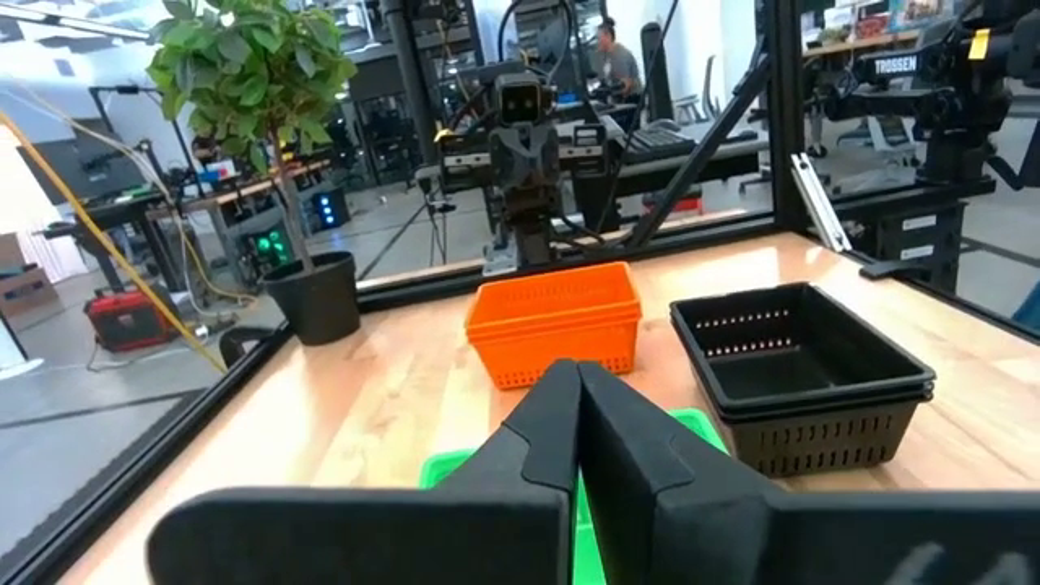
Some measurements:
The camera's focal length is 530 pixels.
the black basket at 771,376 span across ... 11 centimeters
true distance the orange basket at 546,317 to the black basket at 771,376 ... 18 centimeters
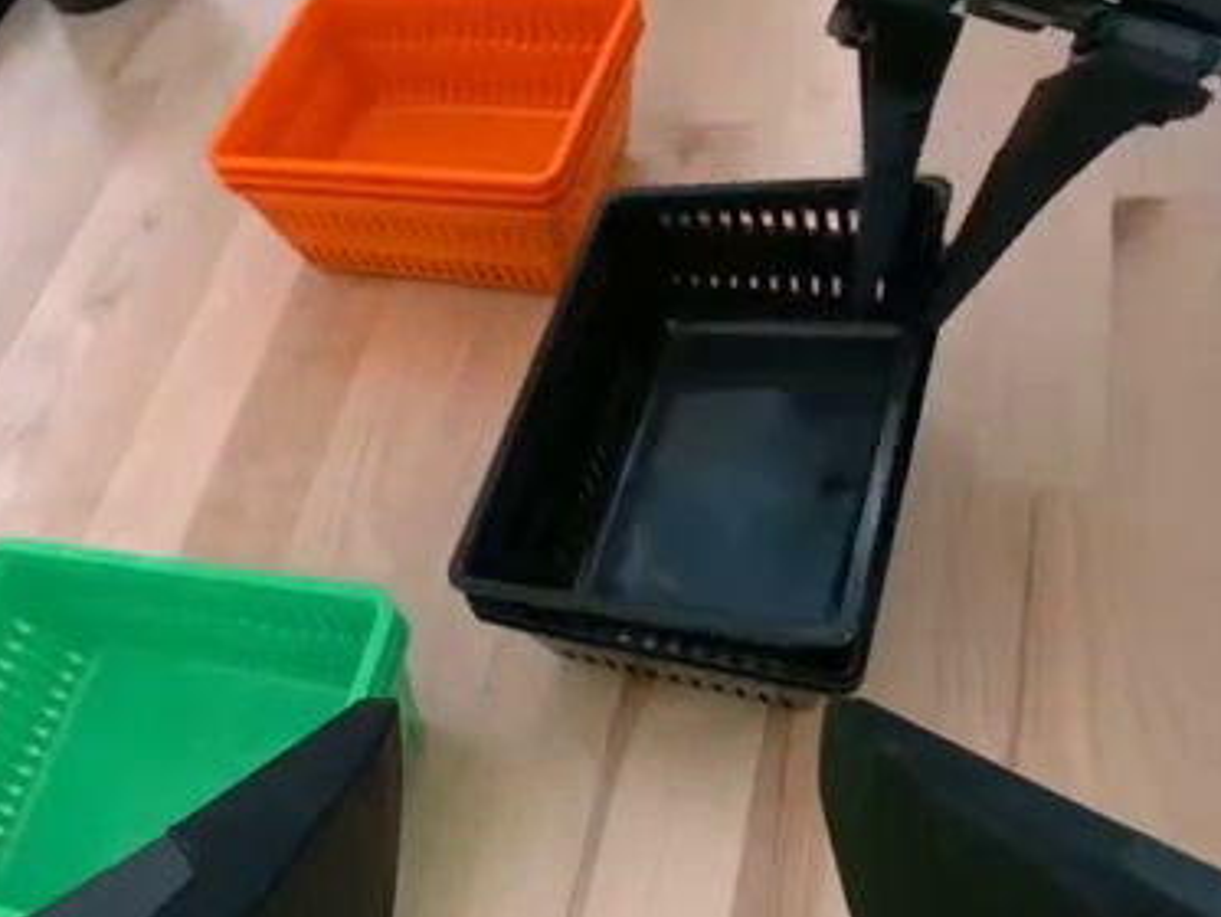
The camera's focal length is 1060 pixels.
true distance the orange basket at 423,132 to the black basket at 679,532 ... 25 centimeters
